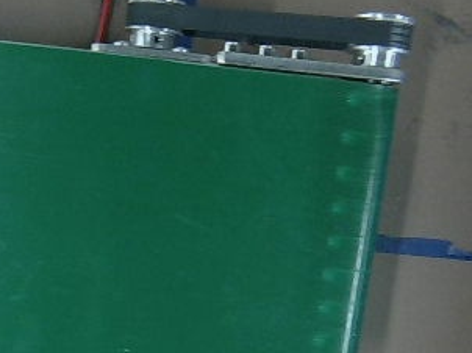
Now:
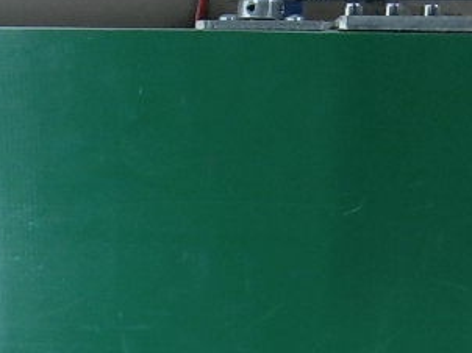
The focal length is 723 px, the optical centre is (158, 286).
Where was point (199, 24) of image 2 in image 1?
[94, 46]
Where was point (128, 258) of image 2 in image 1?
[21, 255]
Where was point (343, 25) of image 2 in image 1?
[221, 60]
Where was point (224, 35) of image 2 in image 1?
[117, 58]
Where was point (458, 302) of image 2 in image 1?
[315, 311]
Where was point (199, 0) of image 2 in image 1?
[100, 26]
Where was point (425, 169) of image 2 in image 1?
[290, 191]
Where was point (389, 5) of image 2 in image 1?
[263, 46]
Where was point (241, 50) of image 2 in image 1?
[134, 73]
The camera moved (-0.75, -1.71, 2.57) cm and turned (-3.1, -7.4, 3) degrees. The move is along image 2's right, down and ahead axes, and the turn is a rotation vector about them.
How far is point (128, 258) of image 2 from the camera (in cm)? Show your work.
Match in image 1: (21, 255)
Lens distortion: small
With the camera's turn undone = (21, 255) rotated by (3.1, 7.4, -3) degrees = (113, 221)
Shift in y = 221 − 258 = -37 px
Pixels from centre = 221 − 286 = -65 px
Depth = (focal length × move down − pixels from centre × move ahead) ÷ shift = (723 × (-1.71) − (-65) × 2.57) ÷ (-37) = (-1236.33 − (-167.05)) ÷ (-37) = -1069.28 ÷ (-37) = 28.9 cm
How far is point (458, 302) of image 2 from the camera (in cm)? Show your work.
Match in image 1: (315, 311)
Lens distortion: small
With the camera's turn undone = (315, 311) rotated by (3.1, 7.4, -3) degrees = (416, 261)
Shift in x = 416 − 458 = -42 px
Pixels from centre = 416 − 158 = 258 px
Depth = (focal length × move right − pixels from centre × move ahead) ÷ shift = (723 × (-0.75) − 258 × 2.57) ÷ (-42) = (-542.25 − 663.06) ÷ (-42) = -1205.31 ÷ (-42) = 28.7 cm
